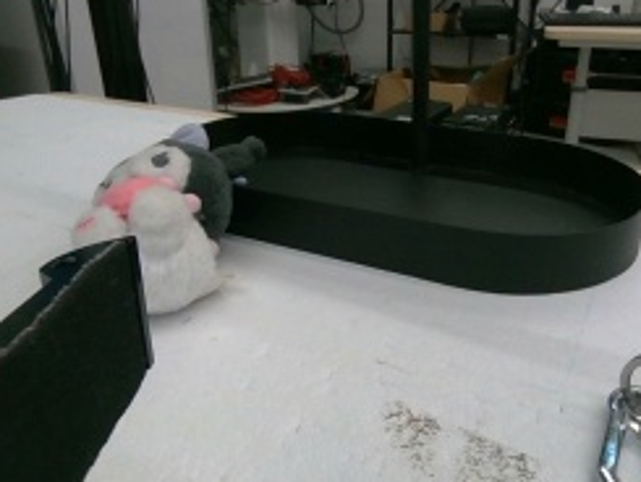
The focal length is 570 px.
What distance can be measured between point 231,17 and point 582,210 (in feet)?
10.09

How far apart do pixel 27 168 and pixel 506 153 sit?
35.0cm

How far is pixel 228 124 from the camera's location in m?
0.42

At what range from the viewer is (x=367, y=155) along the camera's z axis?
0.42 meters

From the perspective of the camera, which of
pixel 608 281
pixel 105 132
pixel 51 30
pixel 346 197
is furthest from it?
pixel 51 30

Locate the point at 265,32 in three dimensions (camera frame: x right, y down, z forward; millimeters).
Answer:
(-293, -1131, 3100)

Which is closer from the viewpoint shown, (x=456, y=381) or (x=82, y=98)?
(x=456, y=381)

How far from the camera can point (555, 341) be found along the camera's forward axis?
0.22 meters

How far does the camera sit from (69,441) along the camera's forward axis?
71 millimetres

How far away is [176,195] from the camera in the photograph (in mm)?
235

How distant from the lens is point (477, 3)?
2924 millimetres

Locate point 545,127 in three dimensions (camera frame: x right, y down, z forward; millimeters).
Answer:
(1146, -579, 2816)

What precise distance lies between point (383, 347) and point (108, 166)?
303 mm

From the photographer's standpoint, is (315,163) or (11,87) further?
(11,87)

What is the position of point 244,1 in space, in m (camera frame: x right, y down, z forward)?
(-0.393, -1.257, 2.995)

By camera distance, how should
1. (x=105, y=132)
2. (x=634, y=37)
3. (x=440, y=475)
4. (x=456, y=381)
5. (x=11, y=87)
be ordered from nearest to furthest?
(x=440, y=475) → (x=456, y=381) → (x=105, y=132) → (x=634, y=37) → (x=11, y=87)

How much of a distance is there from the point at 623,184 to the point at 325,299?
19.0 cm

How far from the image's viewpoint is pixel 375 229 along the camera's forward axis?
0.881 ft

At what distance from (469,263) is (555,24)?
1.35m

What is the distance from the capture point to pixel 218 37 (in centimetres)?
308.8

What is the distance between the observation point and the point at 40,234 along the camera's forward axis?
1.080ft

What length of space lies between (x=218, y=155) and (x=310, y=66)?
3.24 m

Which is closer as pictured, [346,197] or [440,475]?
[440,475]
